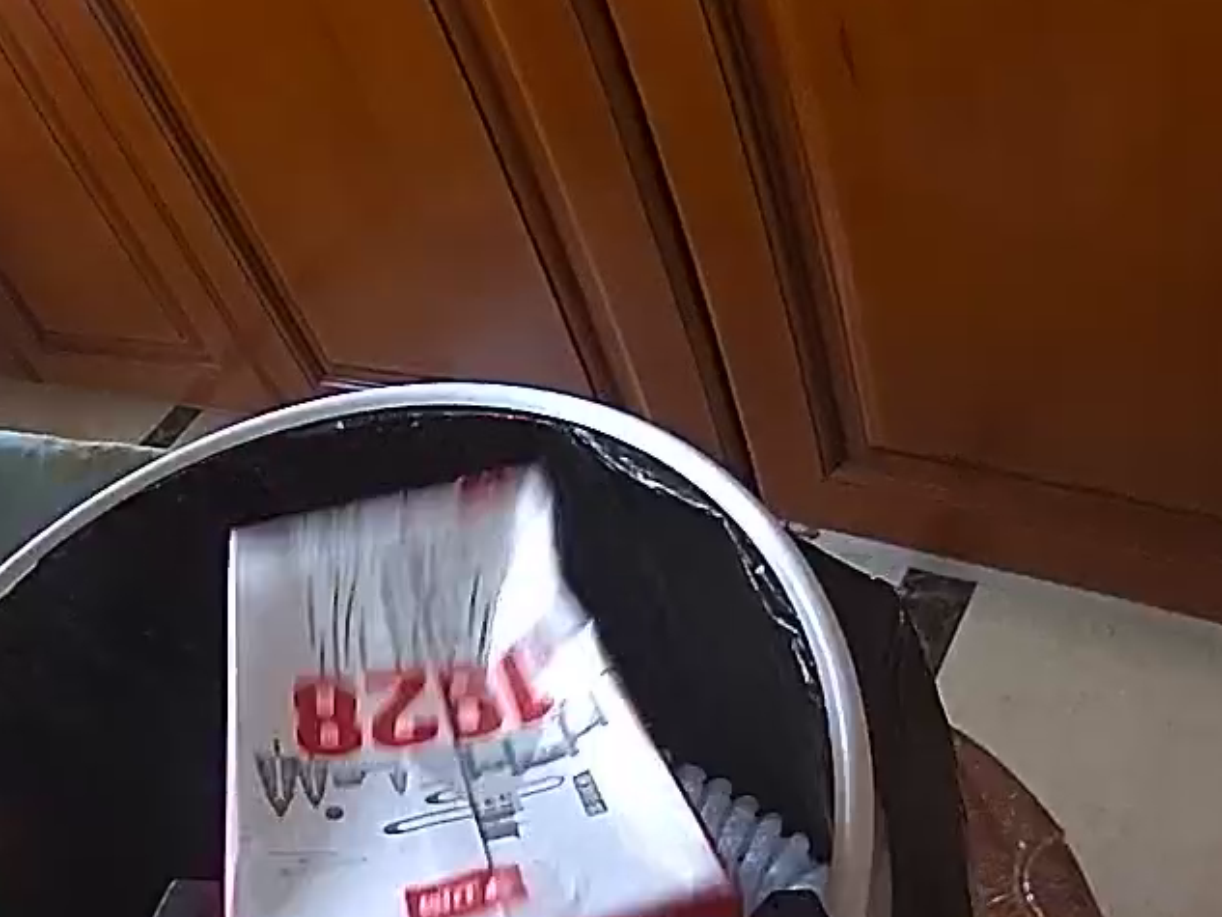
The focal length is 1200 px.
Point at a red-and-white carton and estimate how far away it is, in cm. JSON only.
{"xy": [479, 902], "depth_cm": 10.4}
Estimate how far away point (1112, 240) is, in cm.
48.3
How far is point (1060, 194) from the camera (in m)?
0.481
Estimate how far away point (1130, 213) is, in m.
0.466
